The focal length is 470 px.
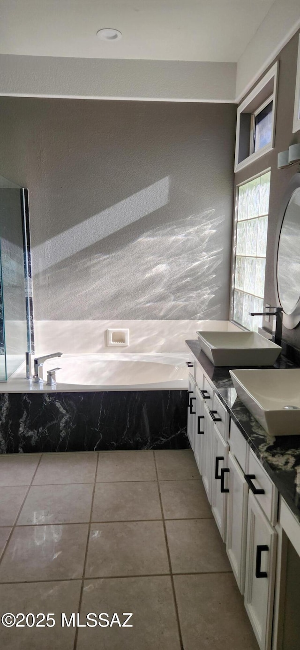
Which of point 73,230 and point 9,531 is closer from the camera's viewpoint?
point 9,531

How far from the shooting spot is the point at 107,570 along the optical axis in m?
1.96

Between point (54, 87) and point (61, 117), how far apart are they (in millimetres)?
209

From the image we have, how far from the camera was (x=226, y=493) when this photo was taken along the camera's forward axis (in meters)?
1.86

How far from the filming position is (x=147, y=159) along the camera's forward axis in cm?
375

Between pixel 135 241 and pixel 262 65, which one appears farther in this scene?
pixel 135 241

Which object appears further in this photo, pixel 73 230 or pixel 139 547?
pixel 73 230

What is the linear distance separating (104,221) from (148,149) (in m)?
0.66

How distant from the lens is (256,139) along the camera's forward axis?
3.52 m

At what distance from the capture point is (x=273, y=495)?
128 cm

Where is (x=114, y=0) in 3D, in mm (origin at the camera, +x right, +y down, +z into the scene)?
(-203, -1860, 2713)

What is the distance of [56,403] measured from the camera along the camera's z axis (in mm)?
2965

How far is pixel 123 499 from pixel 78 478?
36 cm

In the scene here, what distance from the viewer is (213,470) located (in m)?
2.17

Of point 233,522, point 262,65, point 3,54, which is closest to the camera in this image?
point 233,522

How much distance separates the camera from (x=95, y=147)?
3.71 metres

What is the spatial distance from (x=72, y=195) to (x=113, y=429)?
1.89m

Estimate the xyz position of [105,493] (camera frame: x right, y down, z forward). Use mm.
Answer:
(-239, 910, 2555)

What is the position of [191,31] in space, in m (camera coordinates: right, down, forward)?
(0.27, -1.92, 3.10)

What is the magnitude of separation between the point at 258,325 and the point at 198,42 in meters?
2.00

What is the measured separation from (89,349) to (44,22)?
2314 mm

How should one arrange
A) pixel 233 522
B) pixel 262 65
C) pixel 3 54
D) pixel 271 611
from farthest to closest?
pixel 3 54
pixel 262 65
pixel 233 522
pixel 271 611

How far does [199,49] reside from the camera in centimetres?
338
